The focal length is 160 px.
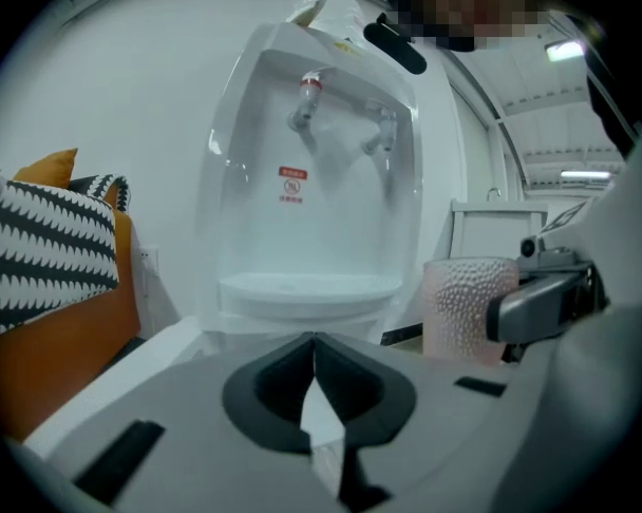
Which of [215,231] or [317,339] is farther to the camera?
[215,231]

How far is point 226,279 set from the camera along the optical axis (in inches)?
5.55

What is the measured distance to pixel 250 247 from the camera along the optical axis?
16.4cm

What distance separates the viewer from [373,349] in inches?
3.08

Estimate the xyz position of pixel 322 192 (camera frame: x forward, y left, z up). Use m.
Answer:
(0.188, -0.002, 0.079)

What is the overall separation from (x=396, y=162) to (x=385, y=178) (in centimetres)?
4.0

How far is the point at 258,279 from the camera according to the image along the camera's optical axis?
0.526 feet

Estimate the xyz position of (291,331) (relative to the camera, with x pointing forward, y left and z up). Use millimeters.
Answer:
(160, 31, -81)

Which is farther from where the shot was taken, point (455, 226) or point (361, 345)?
point (455, 226)

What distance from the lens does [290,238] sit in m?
0.181

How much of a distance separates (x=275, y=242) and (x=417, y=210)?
0.711 ft

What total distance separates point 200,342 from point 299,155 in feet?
0.780

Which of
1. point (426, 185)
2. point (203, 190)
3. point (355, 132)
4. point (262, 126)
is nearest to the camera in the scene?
point (203, 190)

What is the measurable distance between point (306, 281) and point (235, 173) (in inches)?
5.52

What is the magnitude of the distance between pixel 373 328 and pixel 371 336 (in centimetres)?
1.6

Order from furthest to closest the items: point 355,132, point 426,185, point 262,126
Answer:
point 426,185, point 355,132, point 262,126

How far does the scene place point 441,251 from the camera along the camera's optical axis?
72.6 centimetres

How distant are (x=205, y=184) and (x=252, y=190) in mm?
50

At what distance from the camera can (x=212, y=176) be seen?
0.118m

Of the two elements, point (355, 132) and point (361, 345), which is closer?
point (361, 345)

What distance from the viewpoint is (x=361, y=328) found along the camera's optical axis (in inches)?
10.69

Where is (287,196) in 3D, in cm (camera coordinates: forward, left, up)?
(17.2, 3.8, 6.8)

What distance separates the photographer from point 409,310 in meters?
0.701
